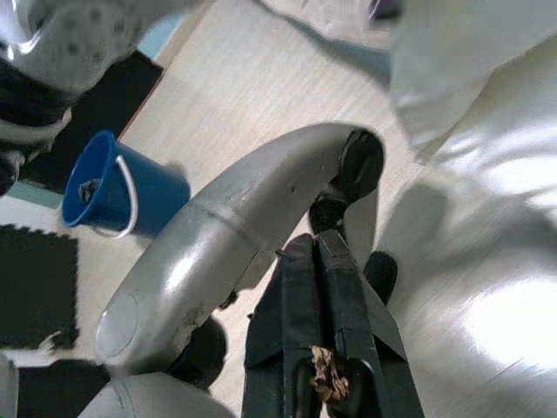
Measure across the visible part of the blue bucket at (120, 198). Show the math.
Physical size ≈ 21.2 cm
Endpoints: (102, 227), (147, 157)
Apparent size = √((147 - 102)² + (227 - 157)²) = 83 px
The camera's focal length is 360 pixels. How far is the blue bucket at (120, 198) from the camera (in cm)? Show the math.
Depth = focal length · physical size / apparent size = 360 · 21.2 / 83 = 92.0 cm
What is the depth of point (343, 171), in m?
0.375
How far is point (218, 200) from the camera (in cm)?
28.2
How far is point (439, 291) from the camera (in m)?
0.606
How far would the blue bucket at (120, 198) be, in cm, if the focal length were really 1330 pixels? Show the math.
Depth = focal length · physical size / apparent size = 1330 · 21.2 / 83 = 339.7 cm
